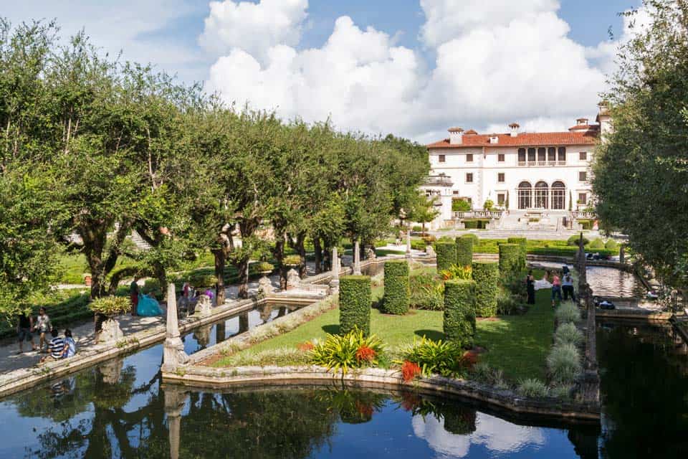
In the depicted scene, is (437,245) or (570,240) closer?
(437,245)

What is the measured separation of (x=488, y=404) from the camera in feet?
43.3

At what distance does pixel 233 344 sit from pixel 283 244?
1222 cm

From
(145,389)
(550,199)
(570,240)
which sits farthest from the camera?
(550,199)

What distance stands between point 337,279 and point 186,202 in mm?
10493

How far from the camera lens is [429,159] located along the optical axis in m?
79.2

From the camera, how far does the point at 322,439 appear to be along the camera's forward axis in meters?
11.7

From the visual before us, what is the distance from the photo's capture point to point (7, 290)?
43.0 ft

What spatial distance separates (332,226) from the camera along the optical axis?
29578 mm

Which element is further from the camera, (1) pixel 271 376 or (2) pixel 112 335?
(2) pixel 112 335

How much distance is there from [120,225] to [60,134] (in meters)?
3.60

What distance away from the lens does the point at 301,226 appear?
26.5 meters

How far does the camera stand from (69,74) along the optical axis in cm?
1678

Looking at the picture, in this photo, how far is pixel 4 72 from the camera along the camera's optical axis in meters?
15.2

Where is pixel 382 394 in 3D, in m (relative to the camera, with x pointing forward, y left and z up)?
(14.16, -0.98, -4.22)

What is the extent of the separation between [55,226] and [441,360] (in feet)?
36.7

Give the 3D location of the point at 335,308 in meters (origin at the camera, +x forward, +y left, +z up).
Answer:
(24.20, 0.36, -3.43)

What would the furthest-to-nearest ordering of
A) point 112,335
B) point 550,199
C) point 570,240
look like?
point 550,199 → point 570,240 → point 112,335

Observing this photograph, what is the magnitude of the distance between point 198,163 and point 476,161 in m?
61.2

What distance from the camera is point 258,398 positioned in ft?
45.6

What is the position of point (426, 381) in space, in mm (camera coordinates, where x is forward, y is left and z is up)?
(14219, -2124, -3907)

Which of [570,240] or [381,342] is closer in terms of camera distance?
[381,342]

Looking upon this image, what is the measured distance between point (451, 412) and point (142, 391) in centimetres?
786
